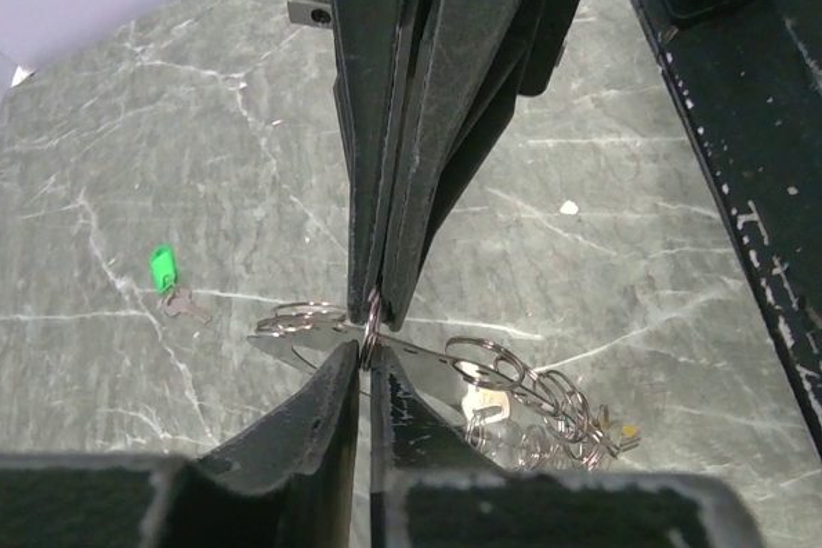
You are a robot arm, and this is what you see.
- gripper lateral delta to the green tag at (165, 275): 0.175 meters left
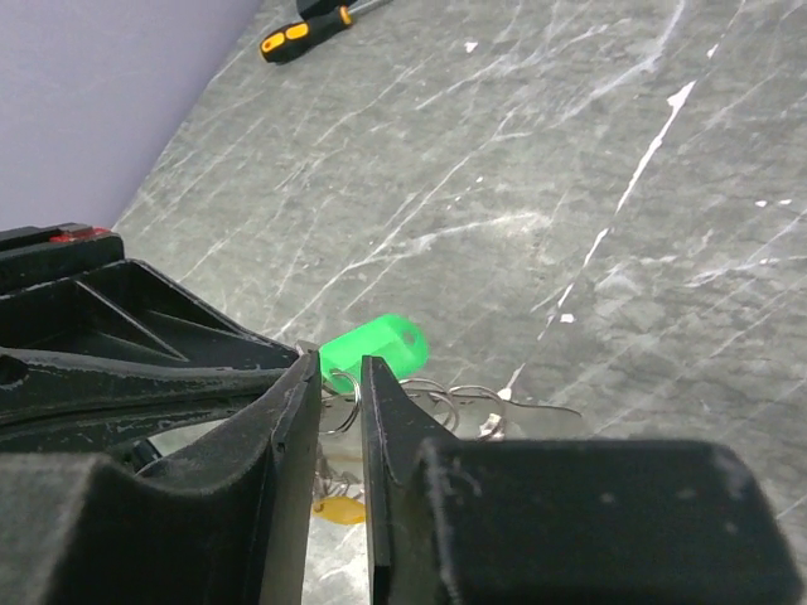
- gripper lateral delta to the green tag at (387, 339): 0.014 meters right
